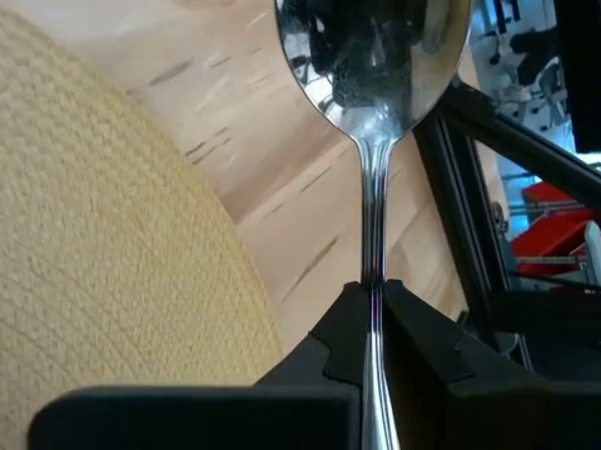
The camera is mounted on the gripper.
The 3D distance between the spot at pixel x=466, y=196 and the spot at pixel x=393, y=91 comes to 29.0 cm.
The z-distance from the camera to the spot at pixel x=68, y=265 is 14.0 cm.
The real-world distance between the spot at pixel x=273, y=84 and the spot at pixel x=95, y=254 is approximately 11.9 cm.
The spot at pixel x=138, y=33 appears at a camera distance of 16.2 cm.
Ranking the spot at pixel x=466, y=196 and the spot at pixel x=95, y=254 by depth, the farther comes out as the spot at pixel x=466, y=196.
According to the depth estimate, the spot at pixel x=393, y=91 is 8.9 cm from the camera.
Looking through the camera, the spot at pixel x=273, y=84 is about 21.1 cm away.
